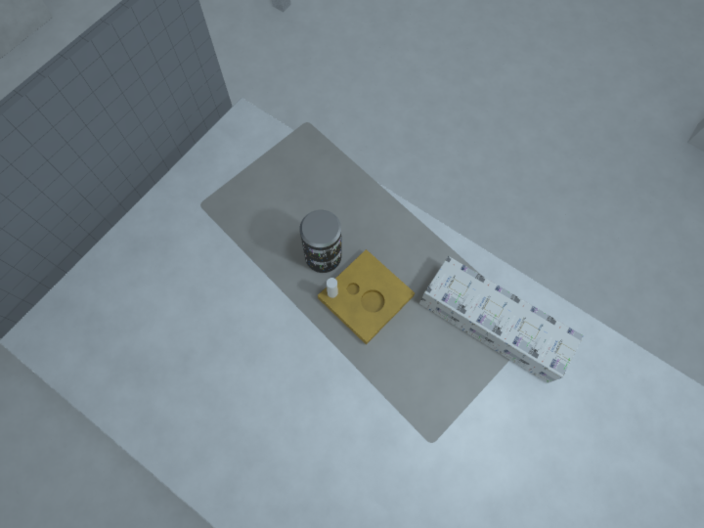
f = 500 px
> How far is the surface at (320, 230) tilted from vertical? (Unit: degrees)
90 deg
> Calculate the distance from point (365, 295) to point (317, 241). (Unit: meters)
0.15 meters
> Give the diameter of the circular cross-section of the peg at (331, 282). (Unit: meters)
0.02 meters
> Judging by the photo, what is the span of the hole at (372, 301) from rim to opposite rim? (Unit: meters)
0.04 meters
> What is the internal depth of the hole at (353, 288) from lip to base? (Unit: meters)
0.01 meters
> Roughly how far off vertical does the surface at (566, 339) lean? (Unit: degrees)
90 deg
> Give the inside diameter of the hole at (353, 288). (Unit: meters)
0.02 meters
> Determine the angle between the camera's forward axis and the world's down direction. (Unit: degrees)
21 deg
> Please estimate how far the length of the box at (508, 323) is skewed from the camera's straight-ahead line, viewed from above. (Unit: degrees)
59 deg
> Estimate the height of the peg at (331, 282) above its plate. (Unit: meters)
0.05 meters
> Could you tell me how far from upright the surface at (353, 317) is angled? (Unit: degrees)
90 deg
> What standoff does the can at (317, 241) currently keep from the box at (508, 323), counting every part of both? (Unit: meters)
0.16 meters
